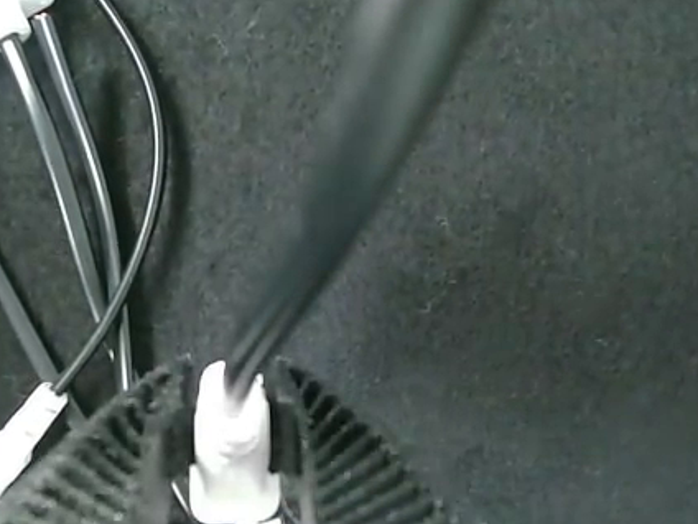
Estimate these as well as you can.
depth reading for the white plug seen at x=229, y=453: 12 centimetres
sensor-to-pixel x=362, y=465 distance: 10 centimetres
3D distance between pixel x=101, y=129 and the white plug seen at x=229, y=453: 10 centimetres
point-to-point distance pixel x=695, y=272–pixel x=647, y=58: 5 centimetres
camera depth of pixel x=553, y=218: 18 centimetres
